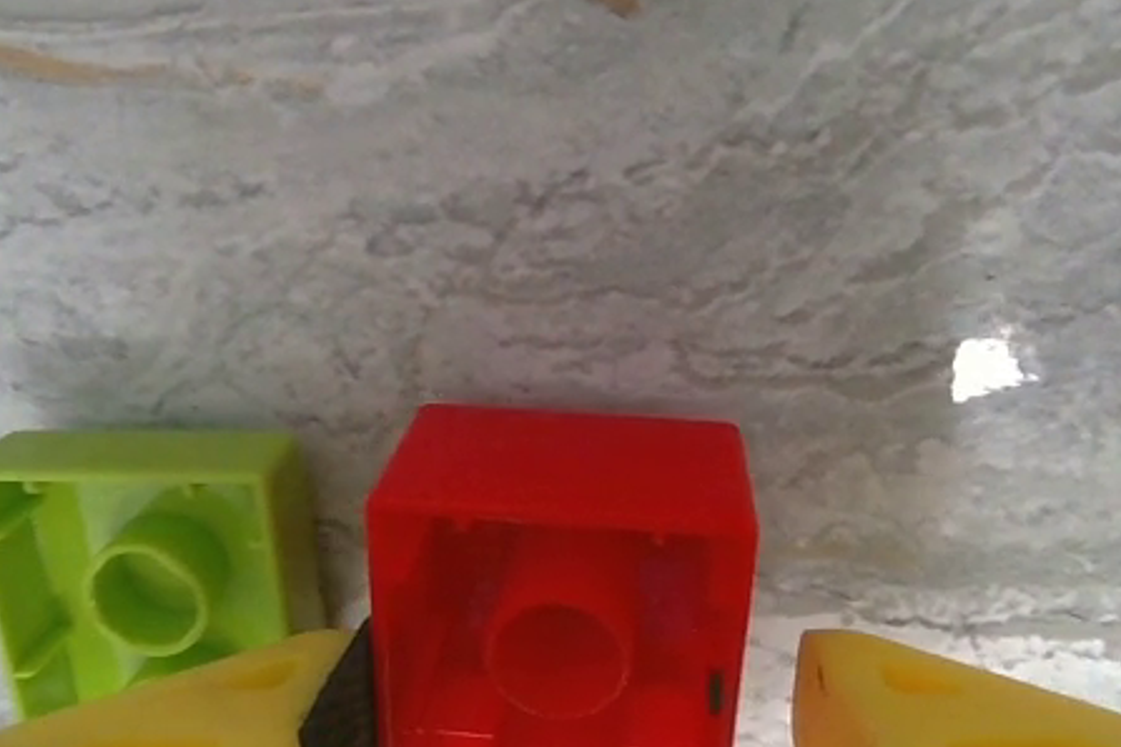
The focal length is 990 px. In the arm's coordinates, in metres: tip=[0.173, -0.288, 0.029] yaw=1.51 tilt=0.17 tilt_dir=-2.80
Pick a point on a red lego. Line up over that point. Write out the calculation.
Red lego: at (563, 557)
Spot straight below the gripper: (585, 684)
Offset right in the picture ≈ -0.001 m
Offset up in the picture ≈ 0.017 m
Picture right, in the arm's axes = (cos(yaw), sin(yaw)) = (cos(1.51), sin(1.51)) = (0.061, 0.998)
Picture up, in the arm's axes = (-sin(yaw), cos(yaw)) = (-0.998, 0.061)
Move = offset right × picture right + offset up × picture up = -0.001 × (0.061, 0.998) + 0.017 × (-0.998, 0.061) = (-0.017, 0.000) m
New position = tip + move = (0.173, -0.288) + (-0.017, 0.000) = (0.156, -0.288) m
Length of the move = √((-0.017)² + 0.000²) = 0.017 m
Lined up before moving (within 0.02 m)? 0.017 < 0.02, so yes
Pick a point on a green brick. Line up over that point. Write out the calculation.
Green brick: at (144, 552)
Spot straight below the gripper: (585, 684)
Offset right in the picture ≈ -0.044 m
Offset up in the picture ≈ 0.010 m
Picture right, in the arm's axes = (cos(yaw), sin(yaw)) = (cos(1.51), sin(1.51)) = (0.061, 0.998)
Picture up, in the arm's axes = (-sin(yaw), cos(yaw)) = (-0.998, 0.061)
Move = offset right × picture right + offset up × picture up = -0.044 × (0.061, 0.998) + 0.010 × (-0.998, 0.061) = (-0.013, -0.043) m
New position = tip + move = (0.173, -0.288) + (-0.013, -0.043) = (0.160, -0.331) m
Length of the move = √((-0.013)² + (-0.043)²) = 0.045 m
Lined up before moving (within 0.02 m)? 0.045 ≥ 0.02, so no
